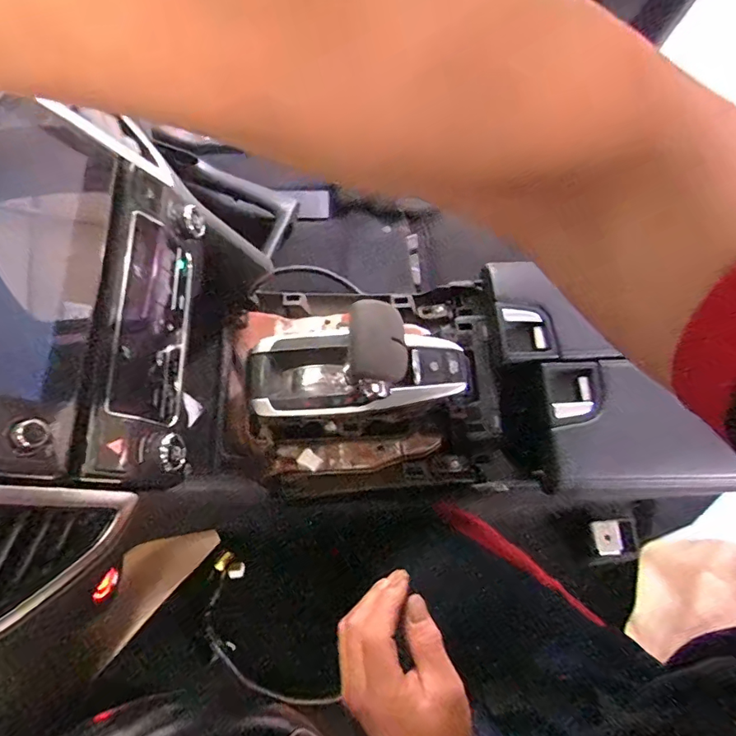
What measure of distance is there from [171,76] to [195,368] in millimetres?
366

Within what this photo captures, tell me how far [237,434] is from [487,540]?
0.373 meters

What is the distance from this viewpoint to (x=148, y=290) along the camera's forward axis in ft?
1.117

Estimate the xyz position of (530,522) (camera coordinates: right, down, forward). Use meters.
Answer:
(0.293, 0.279, 0.858)

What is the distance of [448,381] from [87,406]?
314 mm

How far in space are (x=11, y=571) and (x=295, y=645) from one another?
62.5cm

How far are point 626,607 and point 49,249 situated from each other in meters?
0.944

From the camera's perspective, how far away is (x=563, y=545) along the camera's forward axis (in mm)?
840

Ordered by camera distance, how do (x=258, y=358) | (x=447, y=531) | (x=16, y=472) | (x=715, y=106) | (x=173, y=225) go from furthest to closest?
(x=447, y=531) → (x=258, y=358) → (x=173, y=225) → (x=16, y=472) → (x=715, y=106)

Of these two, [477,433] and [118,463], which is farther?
[477,433]

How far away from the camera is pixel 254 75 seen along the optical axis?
16.3 cm

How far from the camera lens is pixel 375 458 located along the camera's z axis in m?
0.502

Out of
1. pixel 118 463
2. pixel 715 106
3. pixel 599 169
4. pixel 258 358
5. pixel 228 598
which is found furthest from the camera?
pixel 228 598

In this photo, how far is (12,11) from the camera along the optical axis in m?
0.137

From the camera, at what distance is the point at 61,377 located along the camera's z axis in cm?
27.5

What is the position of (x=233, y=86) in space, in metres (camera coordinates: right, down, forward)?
(-0.047, -0.098, 0.163)

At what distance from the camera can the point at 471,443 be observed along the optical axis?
1.642ft

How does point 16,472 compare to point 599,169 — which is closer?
point 599,169

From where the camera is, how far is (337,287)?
96.2 cm

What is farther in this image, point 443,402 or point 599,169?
point 443,402

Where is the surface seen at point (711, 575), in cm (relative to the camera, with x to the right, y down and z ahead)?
(61.3, 37.0, 85.5)

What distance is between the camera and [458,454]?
51.2 centimetres

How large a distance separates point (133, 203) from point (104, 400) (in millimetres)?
148
